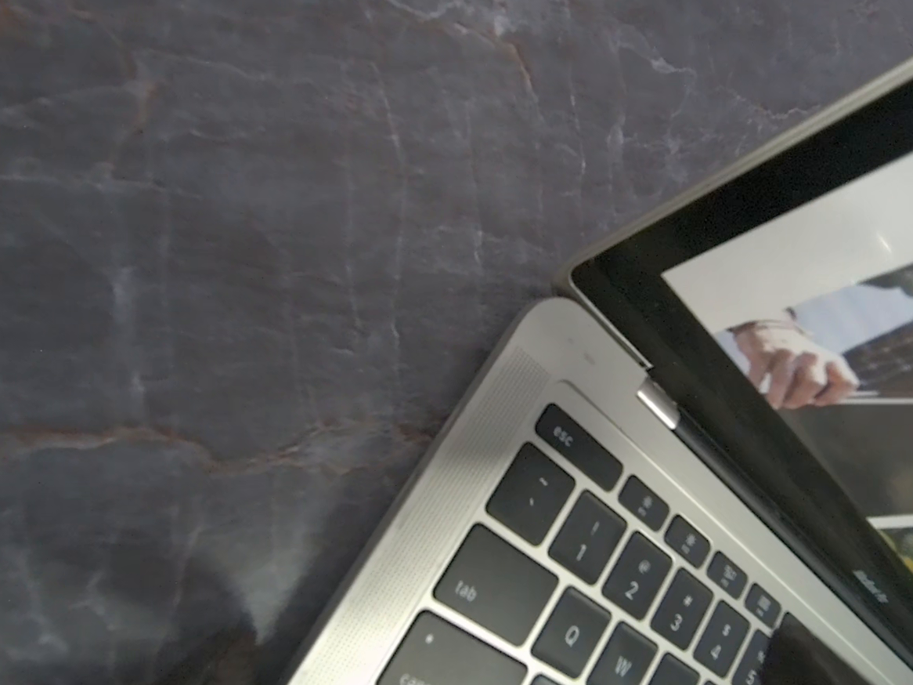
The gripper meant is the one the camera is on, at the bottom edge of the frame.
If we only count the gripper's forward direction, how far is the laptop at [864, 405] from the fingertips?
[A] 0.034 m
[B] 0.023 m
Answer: A
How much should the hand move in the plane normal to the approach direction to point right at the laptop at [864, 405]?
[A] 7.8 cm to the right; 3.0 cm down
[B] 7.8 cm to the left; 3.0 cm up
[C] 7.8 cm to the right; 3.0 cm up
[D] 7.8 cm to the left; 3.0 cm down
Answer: C
